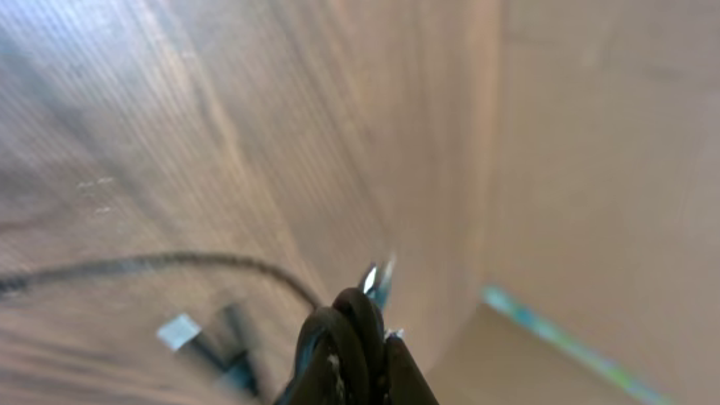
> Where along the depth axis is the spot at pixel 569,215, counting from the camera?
68.3 cm.
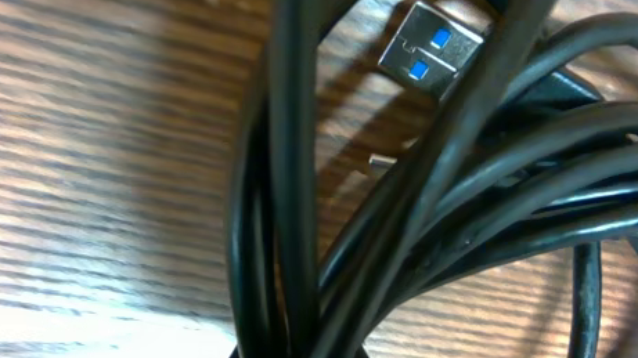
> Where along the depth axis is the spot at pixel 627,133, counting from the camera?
7.5 cm.
